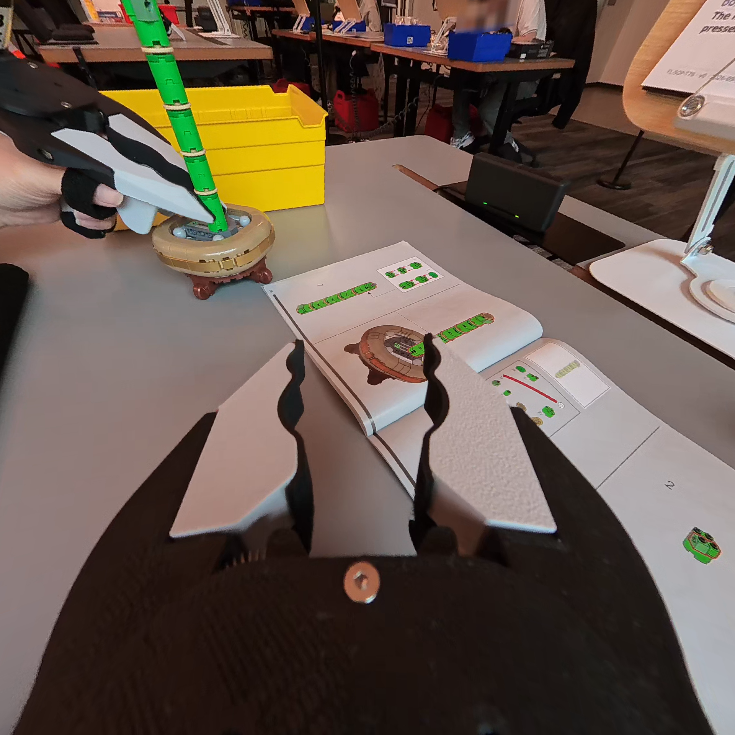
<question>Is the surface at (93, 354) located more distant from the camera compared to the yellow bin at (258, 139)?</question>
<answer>No.</answer>
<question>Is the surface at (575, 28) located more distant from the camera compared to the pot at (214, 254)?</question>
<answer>Yes.</answer>
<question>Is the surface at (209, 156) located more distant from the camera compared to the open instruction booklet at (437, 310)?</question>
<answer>Yes.</answer>
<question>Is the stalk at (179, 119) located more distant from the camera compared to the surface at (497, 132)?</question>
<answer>No.</answer>
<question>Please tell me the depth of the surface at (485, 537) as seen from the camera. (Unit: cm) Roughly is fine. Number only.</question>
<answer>6</answer>
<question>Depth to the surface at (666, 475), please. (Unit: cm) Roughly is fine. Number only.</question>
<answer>19</answer>
